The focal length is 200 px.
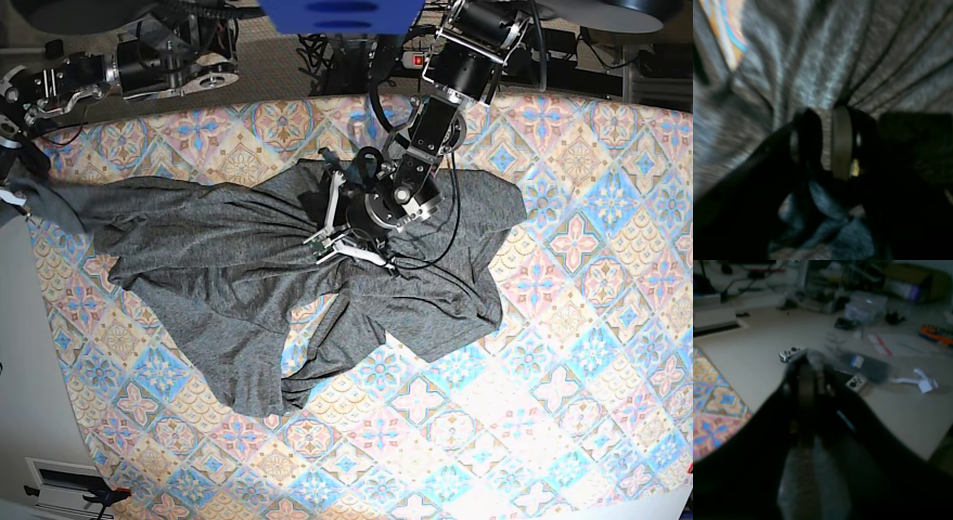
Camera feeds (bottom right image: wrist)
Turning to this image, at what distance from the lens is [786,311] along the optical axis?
852 mm

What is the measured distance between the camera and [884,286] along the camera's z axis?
3.775 ft

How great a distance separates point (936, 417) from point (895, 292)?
3.032 feet

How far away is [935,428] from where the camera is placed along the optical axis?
44.3 cm

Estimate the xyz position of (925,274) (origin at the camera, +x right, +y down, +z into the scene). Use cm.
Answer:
(54.0, -60.8, 106.0)

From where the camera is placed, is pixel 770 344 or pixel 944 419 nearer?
pixel 944 419

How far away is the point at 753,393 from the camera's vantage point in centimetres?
43.6

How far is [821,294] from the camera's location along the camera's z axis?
3.300ft

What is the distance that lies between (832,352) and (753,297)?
544 mm

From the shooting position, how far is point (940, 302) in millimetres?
1154

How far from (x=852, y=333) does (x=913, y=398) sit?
14.73 inches

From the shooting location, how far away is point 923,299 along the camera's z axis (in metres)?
1.158

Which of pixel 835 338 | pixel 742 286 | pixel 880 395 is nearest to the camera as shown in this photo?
pixel 880 395

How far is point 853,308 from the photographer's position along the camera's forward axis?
86.9 cm

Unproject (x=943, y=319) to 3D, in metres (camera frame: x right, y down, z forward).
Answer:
(0.615, -0.360, 1.038)

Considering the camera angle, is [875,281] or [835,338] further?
[875,281]

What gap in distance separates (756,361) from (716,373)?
4.24 inches

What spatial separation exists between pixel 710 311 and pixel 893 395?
0.633m

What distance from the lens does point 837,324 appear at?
79.6 cm

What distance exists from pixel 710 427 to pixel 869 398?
1.134 ft

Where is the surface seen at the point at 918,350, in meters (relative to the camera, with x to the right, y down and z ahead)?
(0.344, -0.141, 0.728)

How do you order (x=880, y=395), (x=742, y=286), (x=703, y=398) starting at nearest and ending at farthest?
(x=703, y=398), (x=880, y=395), (x=742, y=286)

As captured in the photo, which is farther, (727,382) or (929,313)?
(929,313)
